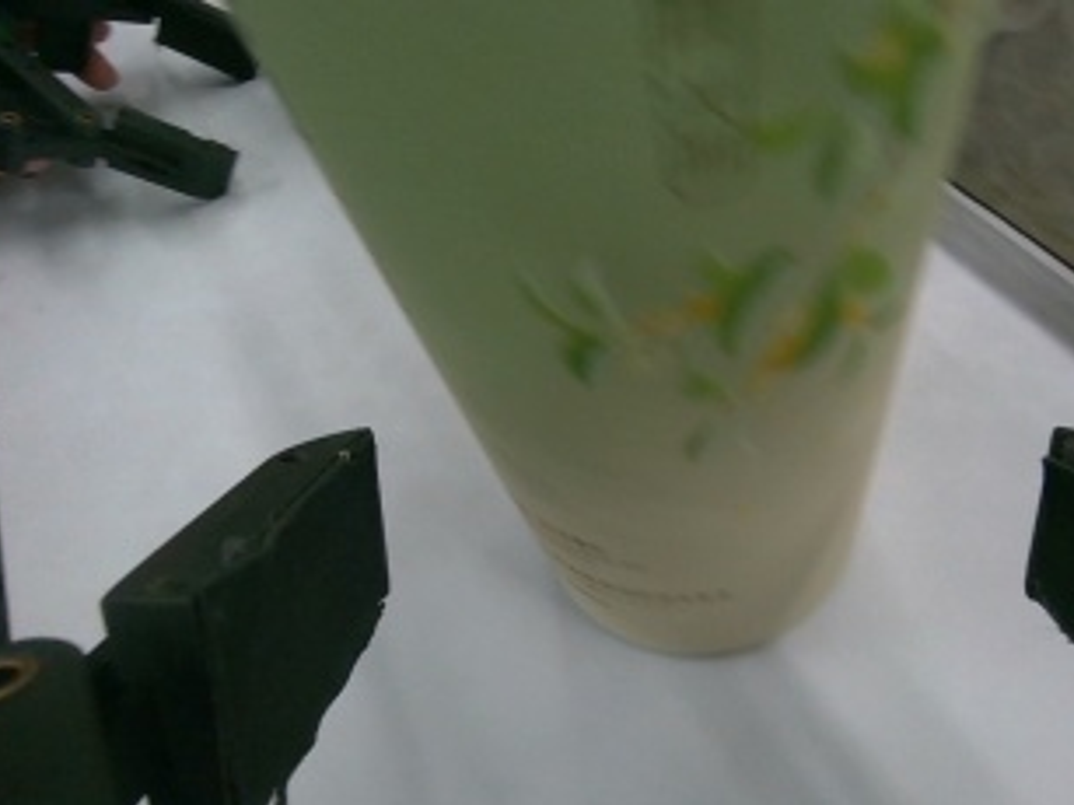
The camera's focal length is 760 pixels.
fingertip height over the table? ~0.080 metres.
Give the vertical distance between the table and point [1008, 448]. ~0.000 metres.
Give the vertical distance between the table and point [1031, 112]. ~0.040 metres.
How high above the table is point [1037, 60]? ~0.054 metres.
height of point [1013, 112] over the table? ~0.037 metres.
